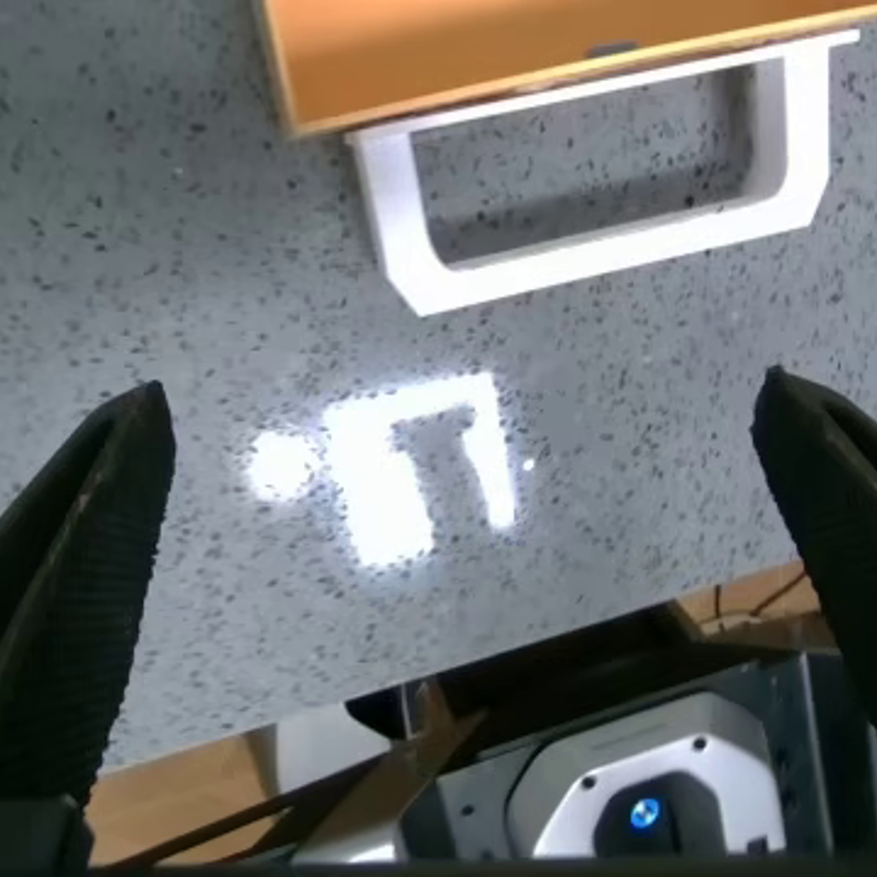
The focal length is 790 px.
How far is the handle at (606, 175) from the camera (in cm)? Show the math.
Real size ≈ 14.6 cm
Endpoints: (372, 226), (827, 128)
Apparent size = sqrt((827 - 372)^2 + (226 - 128)^2) = 465 px
Depth = focal length * real size / apparent size = 790 * 14.6 / 465 = 24.8 cm
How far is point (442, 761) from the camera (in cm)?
39.7
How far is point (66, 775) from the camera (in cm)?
8.0
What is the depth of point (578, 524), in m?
0.31
